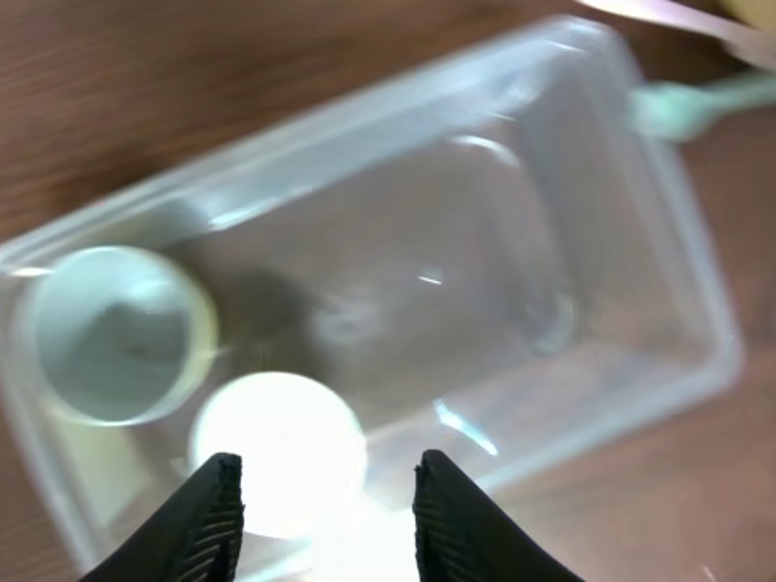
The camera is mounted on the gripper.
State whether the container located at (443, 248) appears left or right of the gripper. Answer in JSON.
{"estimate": "right"}
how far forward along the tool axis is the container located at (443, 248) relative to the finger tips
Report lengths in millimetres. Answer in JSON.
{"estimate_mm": 244}
